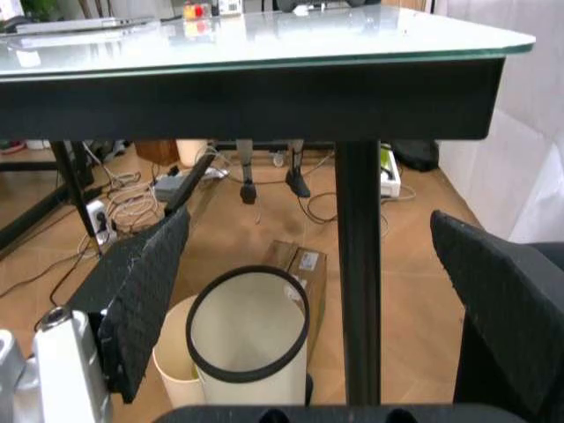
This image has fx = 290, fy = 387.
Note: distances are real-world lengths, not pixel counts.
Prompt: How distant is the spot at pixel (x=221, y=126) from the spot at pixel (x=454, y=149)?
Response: roughly 1684 mm

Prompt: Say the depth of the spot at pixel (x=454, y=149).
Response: Approximately 1553 mm.

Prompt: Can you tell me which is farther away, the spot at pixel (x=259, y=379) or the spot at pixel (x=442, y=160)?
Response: The spot at pixel (x=442, y=160) is further away.

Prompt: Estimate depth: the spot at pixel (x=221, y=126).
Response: About 218 mm from the camera.

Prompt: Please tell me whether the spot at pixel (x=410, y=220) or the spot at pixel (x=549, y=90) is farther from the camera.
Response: Looks like the spot at pixel (x=410, y=220).

